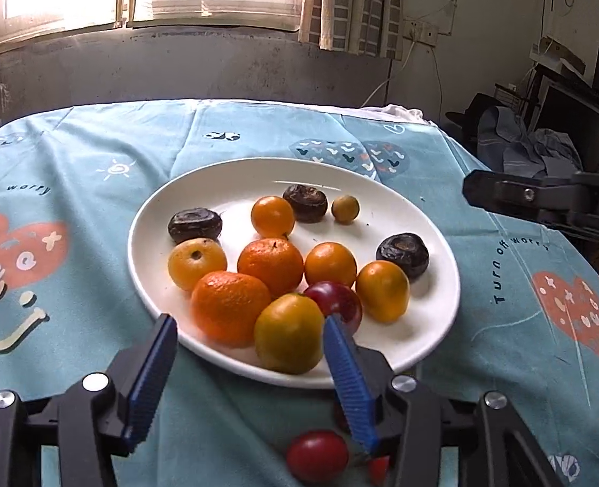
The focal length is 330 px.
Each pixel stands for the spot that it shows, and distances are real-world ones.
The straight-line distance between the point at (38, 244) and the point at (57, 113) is sixteen inches.
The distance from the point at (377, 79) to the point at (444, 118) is fifteen inches.
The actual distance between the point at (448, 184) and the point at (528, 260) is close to six inches.
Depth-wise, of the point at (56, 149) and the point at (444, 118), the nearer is the point at (56, 149).
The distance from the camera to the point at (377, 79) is forty-two inches.
